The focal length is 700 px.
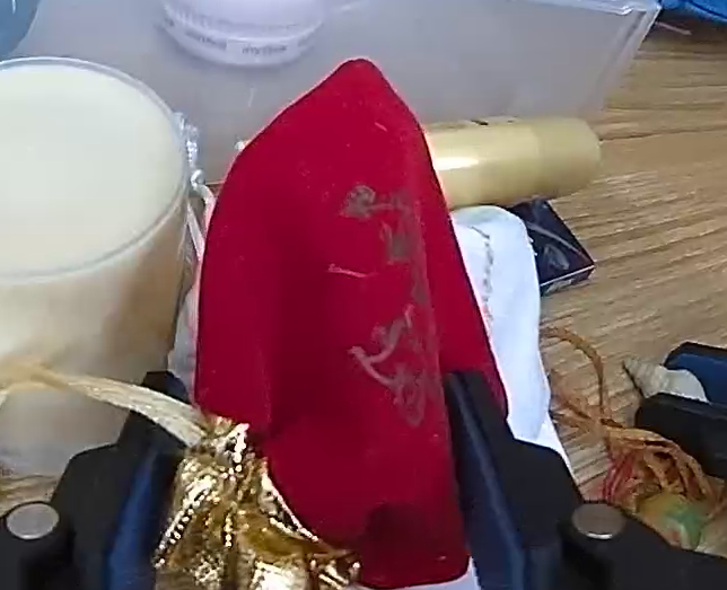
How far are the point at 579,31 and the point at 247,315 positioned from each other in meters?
0.148

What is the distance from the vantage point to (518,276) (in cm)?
15.4

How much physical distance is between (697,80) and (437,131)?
25.5 cm

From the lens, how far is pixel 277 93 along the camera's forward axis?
0.173 m

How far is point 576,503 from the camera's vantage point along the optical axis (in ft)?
0.284

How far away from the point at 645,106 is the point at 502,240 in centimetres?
19.8

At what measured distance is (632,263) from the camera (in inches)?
9.19

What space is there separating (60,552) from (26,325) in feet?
0.125

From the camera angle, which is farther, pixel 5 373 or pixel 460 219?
pixel 460 219

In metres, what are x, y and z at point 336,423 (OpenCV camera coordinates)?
(-0.003, 0.017, 0.093)

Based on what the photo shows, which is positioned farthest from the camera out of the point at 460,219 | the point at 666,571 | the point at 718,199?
the point at 718,199

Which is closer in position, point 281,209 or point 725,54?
point 281,209

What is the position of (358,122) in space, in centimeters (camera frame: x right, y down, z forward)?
(-0.1, -2.6, 10.2)

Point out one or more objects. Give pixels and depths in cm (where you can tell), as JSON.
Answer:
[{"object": "cream candle jar", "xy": [37, 241], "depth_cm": 9.5}, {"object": "clear plastic bin", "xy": [195, 16]}, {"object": "white drawstring bag", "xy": [506, 275], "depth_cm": 15.2}, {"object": "red velvet pouch", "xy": [342, 298], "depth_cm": 9.3}]

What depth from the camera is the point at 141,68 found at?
15.0cm

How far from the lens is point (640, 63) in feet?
1.102

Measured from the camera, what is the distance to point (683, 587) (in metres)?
0.069

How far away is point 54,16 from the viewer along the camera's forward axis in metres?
0.127
